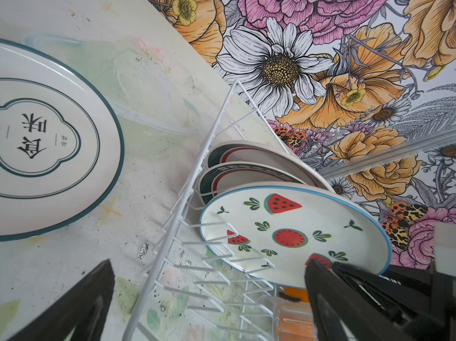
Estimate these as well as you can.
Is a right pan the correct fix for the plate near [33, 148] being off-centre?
no
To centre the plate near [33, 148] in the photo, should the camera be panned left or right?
left
